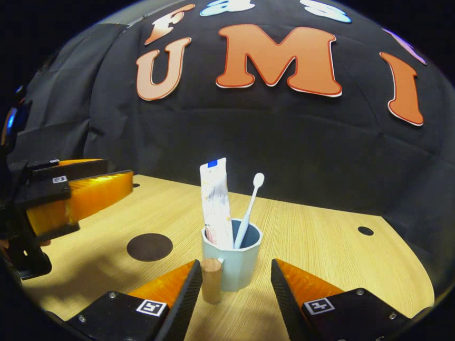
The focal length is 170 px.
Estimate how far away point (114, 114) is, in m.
0.517
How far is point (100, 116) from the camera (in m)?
0.487
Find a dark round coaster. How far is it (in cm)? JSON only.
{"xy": [149, 246], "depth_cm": 28.3}
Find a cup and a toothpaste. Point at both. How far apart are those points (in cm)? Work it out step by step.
Cup: pixel (235, 258), depth: about 17.5 cm
Toothpaste: pixel (212, 229), depth: about 19.9 cm
Gap in the image plane: about 4.3 cm
Depth gap = 19.9 - 17.5 = 2.4 cm
Distance = sqrt(gap in the image plane^2 + depth gap^2) = sqrt(4.3^2 + 2.4^2) = 4.9 cm
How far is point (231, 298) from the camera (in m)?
0.190
